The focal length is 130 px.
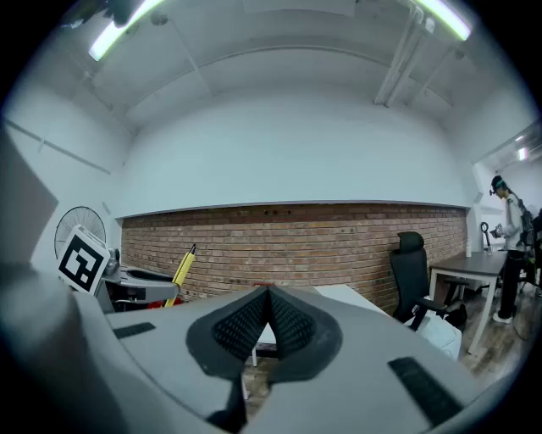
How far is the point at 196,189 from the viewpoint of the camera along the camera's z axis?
1.008 m

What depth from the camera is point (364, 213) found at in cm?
94.4

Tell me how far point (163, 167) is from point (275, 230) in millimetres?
1398

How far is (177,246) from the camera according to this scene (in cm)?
111.2

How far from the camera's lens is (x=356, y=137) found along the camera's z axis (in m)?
0.900

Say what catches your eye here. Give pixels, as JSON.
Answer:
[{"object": "knife", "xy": [182, 269]}]

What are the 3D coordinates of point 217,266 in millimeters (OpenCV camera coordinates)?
(-476, 425, 1033)

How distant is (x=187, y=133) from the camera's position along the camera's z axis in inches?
43.89

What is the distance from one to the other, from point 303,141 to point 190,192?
1.062 meters

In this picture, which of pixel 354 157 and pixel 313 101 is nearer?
pixel 354 157

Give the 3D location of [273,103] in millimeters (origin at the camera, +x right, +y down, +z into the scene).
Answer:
(15, -1143, 1030)

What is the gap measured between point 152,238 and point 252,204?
1317 mm

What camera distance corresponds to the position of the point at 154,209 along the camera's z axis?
105.7cm

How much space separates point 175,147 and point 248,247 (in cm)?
135.4

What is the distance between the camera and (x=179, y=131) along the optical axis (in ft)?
3.740

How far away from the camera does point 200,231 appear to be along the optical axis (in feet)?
3.608

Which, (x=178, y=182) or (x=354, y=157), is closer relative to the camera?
(x=354, y=157)
